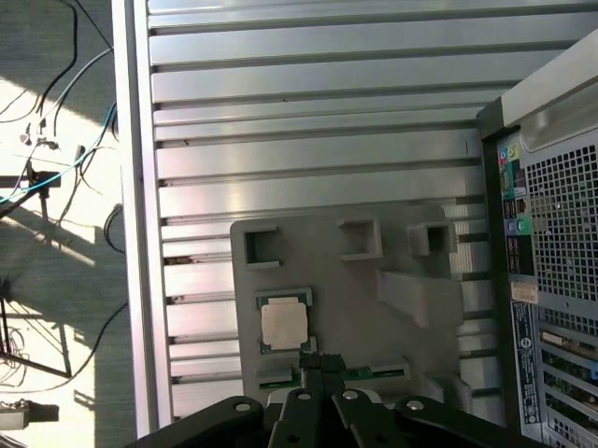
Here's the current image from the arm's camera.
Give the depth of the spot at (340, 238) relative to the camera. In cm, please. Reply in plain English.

In this image, the depth of the spot at (340, 238) is roughly 36.9 centimeters.

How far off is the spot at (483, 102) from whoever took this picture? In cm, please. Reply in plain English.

The camera sees the spot at (483, 102) at a depth of 38.7 centimeters.

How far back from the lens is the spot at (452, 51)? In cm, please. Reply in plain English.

The camera is separated from the spot at (452, 51) by 39.1 centimeters.

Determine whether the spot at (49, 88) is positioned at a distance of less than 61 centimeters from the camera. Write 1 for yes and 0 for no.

0

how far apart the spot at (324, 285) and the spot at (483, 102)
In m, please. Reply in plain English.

As the crow flies, the spot at (324, 285) to the spot at (483, 102) is 0.255 meters.

